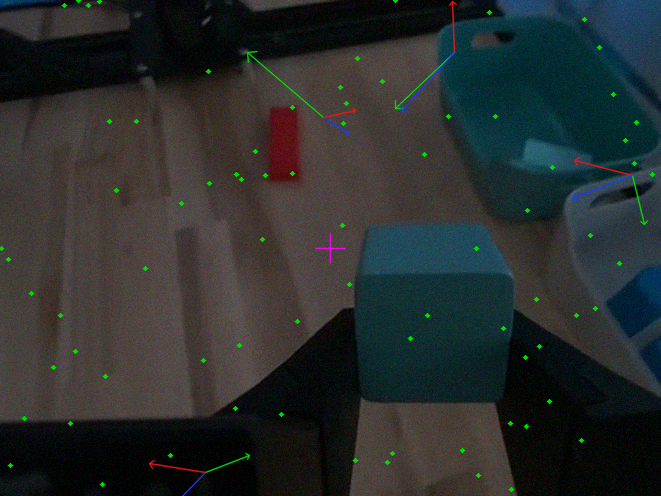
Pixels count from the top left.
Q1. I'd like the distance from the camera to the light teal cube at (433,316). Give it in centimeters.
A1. It's about 8.4cm away.

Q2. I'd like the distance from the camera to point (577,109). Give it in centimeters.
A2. Estimated at 42.3cm.

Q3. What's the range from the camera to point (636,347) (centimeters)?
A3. Approximately 31.6cm.

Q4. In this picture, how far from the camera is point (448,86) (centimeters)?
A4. It's 46.0cm away.

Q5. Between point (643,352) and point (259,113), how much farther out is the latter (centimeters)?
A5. It's 18.5cm farther away.

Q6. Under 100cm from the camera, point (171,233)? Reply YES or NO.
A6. YES

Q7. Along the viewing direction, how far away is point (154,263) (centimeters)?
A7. Approximately 38.6cm.

